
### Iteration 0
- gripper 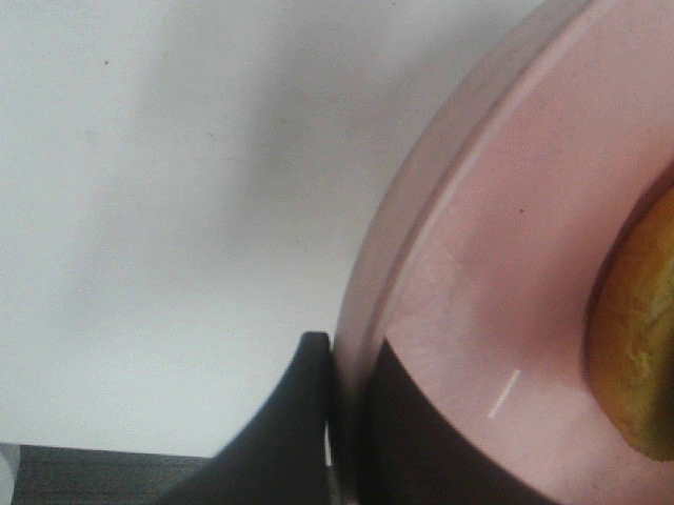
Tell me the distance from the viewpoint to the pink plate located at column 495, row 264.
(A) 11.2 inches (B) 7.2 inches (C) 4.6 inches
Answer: C
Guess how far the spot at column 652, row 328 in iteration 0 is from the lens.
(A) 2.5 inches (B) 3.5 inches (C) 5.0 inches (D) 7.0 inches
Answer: C

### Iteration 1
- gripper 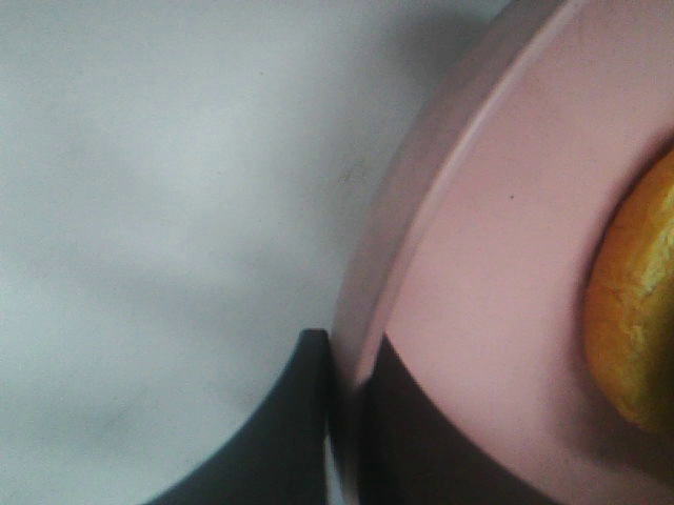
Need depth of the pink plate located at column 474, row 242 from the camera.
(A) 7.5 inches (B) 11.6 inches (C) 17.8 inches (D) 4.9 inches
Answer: D
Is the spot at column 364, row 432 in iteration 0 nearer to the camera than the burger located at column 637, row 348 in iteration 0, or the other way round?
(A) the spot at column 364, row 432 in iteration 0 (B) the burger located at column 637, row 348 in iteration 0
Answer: A
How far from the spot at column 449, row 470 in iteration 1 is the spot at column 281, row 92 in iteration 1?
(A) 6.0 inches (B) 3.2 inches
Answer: A
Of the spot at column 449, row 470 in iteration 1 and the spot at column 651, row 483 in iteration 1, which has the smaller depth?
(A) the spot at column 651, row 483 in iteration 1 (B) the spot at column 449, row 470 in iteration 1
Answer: B
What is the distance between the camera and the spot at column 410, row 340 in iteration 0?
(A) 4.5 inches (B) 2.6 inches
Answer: A
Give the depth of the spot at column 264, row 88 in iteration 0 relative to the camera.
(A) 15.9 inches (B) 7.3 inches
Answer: B
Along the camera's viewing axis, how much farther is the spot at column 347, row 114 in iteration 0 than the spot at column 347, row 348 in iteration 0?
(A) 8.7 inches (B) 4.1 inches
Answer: B
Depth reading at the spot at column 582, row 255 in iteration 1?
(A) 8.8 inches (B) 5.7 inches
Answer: B
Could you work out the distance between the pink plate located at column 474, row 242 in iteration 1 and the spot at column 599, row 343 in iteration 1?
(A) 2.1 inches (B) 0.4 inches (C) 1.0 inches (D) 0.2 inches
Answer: A
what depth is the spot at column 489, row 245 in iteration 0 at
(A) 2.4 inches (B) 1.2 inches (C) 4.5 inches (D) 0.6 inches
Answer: C
